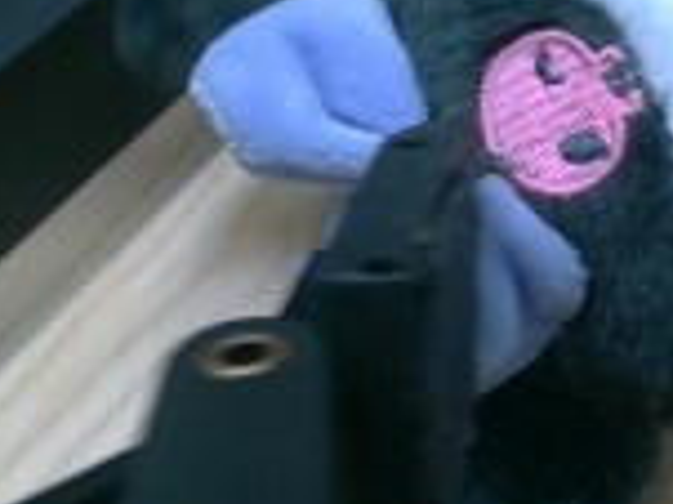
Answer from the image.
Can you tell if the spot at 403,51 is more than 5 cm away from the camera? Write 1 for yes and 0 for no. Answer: 1
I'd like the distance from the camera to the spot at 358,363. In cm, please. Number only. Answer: 7.2
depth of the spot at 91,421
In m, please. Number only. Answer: 0.147
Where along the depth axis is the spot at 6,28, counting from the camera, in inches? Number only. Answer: 7.5
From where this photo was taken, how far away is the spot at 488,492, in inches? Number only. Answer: 4.0
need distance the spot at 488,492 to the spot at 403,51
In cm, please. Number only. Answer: 4.6
